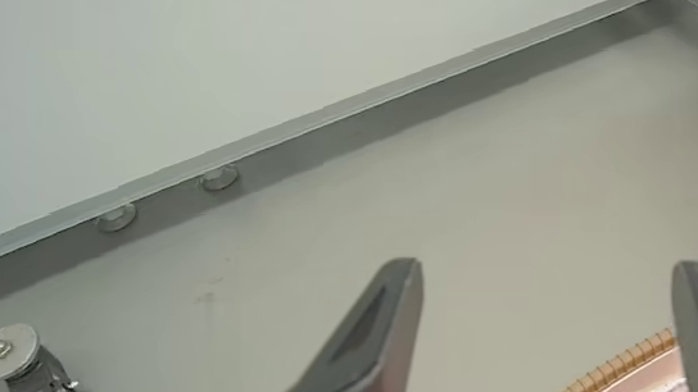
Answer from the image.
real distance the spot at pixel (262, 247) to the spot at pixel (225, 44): 19.9 centimeters
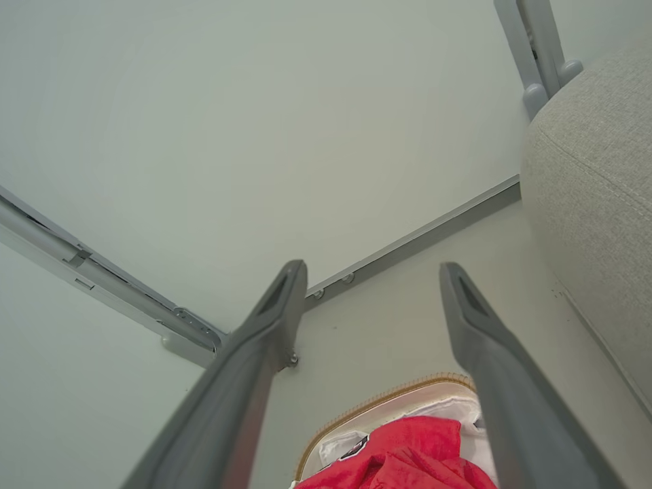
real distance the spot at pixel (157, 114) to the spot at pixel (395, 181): 47.6 centimeters
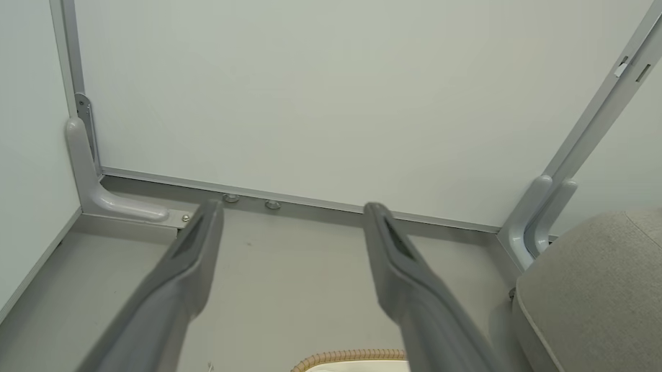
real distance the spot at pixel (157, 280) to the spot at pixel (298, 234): 79.1 centimeters
